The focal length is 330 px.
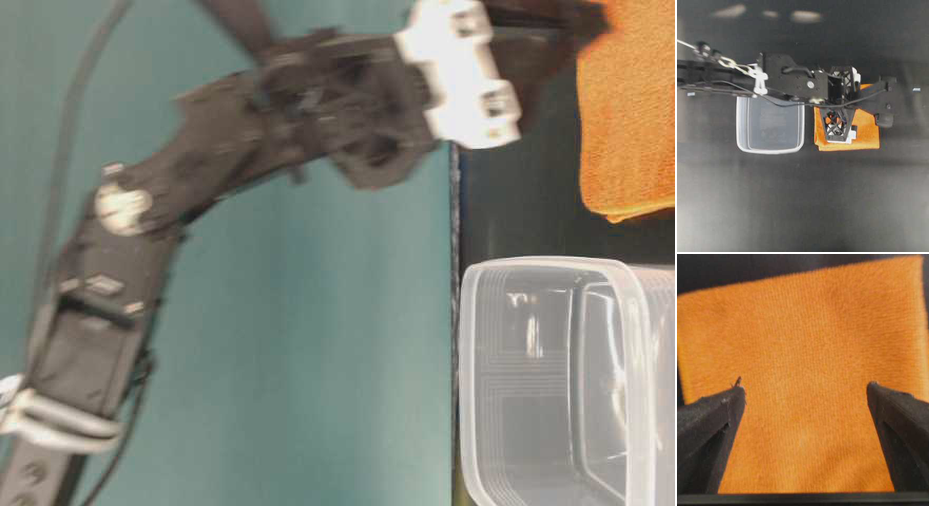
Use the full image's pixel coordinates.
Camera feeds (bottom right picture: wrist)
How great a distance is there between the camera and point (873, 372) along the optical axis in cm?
19.7

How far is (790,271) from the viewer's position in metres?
0.198

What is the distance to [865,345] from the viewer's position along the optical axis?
0.195m

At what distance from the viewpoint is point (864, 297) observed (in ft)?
0.625

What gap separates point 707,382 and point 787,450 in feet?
0.215

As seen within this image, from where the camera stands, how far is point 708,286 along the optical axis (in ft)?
0.675

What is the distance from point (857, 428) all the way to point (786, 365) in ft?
0.187

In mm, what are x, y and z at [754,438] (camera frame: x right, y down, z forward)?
(-30, 37, 210)

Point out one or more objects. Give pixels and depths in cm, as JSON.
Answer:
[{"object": "orange towel", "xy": [803, 380], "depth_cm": 20.2}]

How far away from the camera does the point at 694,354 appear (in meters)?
0.209

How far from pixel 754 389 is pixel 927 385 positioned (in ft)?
0.339

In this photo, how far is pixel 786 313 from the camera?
0.197 m

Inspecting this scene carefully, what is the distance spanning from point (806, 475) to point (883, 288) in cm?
12.2

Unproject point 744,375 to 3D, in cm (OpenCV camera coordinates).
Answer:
(-3.6, -0.3, 20.6)

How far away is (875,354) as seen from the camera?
19.5cm
